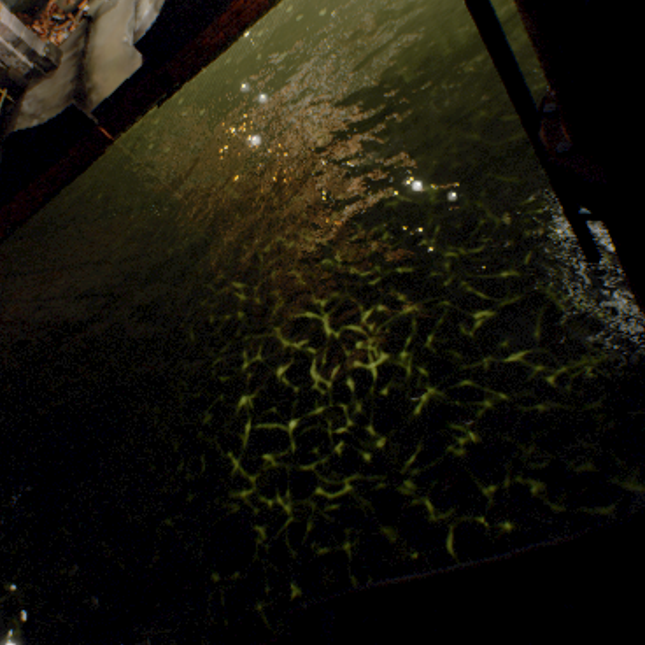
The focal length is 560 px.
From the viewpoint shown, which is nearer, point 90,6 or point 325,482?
point 325,482

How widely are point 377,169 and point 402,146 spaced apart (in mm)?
655

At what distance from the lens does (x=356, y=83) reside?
1115 cm

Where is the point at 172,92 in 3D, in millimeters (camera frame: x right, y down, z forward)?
(-2916, -4481, 10332)

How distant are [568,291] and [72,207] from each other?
9903 mm

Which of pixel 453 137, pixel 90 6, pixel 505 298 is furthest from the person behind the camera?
pixel 90 6

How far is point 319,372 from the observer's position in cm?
1076

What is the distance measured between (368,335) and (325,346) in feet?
3.16

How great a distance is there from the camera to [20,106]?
425 inches

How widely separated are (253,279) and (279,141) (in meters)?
3.08

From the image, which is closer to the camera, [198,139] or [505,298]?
[505,298]

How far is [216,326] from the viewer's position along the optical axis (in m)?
12.6

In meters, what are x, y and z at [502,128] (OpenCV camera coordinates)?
(3.27, -3.61, 10.60)

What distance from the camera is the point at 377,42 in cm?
1061

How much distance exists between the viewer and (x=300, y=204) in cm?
1230

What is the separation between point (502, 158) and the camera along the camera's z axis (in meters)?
10.4

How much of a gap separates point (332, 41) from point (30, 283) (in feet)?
29.8

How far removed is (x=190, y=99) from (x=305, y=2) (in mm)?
2862

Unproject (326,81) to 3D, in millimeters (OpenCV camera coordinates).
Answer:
(61, -4832, 10969)

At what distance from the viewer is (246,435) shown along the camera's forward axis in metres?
11.0

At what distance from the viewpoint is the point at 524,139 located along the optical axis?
10272 mm

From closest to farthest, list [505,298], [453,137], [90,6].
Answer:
[505,298], [453,137], [90,6]

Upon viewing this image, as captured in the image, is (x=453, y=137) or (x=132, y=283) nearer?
(x=453, y=137)
